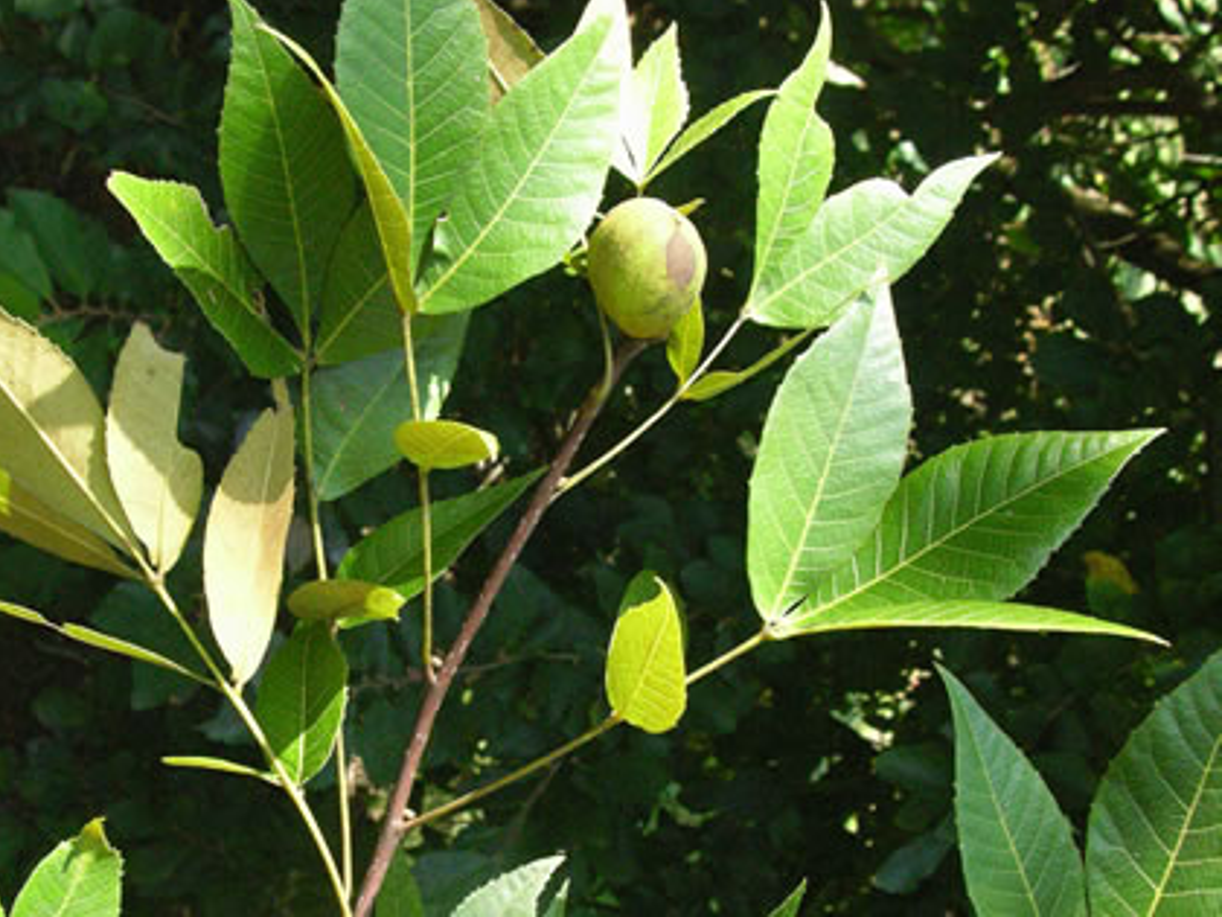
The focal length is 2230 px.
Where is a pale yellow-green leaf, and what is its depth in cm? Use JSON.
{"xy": [373, 184], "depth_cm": 55.2}
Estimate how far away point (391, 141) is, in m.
0.580
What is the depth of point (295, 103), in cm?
59.4
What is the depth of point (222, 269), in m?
0.613
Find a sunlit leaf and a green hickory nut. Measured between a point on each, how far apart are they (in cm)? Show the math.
Sunlit leaf: at (955, 618), depth ~ 56.4 cm
Green hickory nut: at (647, 266), depth ~ 58.3 cm
Offset across the image ~ 11.8 cm
Depth offset = 58.3 - 56.4 = 1.9 cm
Total distance = sqrt(offset across the image**2 + depth offset**2) = sqrt(11.8**2 + 1.9**2) = 12.0 cm
